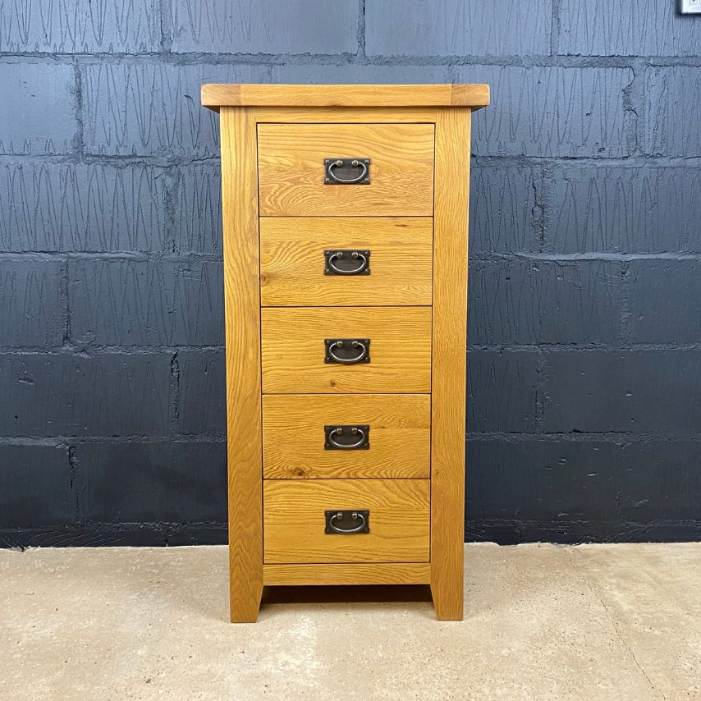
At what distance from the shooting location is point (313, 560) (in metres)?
1.86

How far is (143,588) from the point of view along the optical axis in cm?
204

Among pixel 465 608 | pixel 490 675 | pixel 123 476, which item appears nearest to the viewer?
pixel 490 675

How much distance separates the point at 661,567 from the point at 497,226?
1105 mm

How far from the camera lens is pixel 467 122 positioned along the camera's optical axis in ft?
5.66

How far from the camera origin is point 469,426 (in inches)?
91.0

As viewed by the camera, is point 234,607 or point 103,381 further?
point 103,381

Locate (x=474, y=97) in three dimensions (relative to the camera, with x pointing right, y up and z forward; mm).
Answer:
(279, 572, 1681)

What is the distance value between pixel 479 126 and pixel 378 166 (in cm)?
60

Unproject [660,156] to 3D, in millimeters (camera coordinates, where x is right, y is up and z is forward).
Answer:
(922, 578, 2222)

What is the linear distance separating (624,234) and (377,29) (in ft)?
3.11

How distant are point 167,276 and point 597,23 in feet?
4.80

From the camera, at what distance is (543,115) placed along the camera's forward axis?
2195 mm

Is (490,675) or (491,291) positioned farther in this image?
(491,291)

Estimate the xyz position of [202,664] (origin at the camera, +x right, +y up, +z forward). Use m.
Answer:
(-0.33, -0.70, 1.67)

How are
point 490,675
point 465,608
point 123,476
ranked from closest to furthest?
point 490,675 → point 465,608 → point 123,476

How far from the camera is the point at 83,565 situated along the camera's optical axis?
2176 mm

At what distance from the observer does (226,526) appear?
7.65 ft

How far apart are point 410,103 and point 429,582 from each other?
116cm

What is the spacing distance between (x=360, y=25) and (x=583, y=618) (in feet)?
5.64

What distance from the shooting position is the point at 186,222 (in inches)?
86.8

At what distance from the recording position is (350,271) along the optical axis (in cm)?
176

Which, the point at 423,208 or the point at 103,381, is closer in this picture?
the point at 423,208
